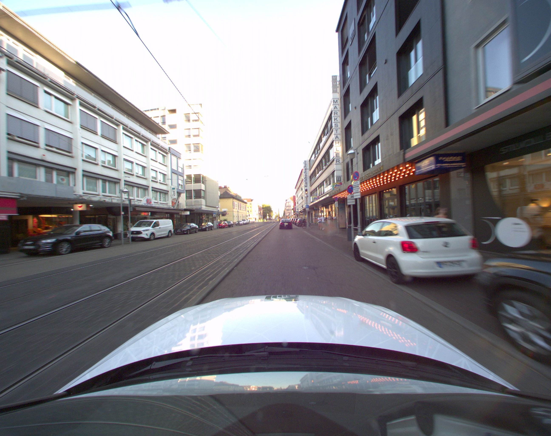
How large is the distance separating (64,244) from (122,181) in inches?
464

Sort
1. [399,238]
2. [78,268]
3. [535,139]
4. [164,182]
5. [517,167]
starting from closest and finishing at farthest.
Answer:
[399,238] < [535,139] < [78,268] < [517,167] < [164,182]

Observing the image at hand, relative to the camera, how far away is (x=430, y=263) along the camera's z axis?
4.12 m

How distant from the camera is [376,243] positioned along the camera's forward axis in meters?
5.49

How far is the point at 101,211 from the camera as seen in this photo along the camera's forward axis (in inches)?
817

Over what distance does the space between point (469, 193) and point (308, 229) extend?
19.4m

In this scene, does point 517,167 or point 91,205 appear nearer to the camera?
point 517,167

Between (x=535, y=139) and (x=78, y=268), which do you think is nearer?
(x=535, y=139)

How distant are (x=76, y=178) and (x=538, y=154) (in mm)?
26444

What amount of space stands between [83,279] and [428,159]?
11.1 meters

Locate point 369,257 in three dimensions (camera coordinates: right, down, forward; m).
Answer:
(2.61, 1.16, 5.93)

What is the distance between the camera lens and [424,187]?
32.0 feet

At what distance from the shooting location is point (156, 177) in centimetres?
2803

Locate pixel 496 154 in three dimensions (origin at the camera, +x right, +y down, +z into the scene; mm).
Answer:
(6620, -1888, 6301)

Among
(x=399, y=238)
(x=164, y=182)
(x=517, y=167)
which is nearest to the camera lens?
(x=399, y=238)

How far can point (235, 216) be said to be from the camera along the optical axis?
71.5 m

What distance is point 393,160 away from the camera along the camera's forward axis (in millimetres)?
8763

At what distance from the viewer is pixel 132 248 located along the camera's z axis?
43.3ft

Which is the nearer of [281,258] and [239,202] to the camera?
[281,258]

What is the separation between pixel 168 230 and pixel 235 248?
15156 millimetres

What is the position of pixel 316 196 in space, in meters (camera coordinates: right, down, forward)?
(7.10, -3.90, 39.60)

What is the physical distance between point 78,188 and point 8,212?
614 centimetres

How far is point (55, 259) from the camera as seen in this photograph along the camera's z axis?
10.2 metres
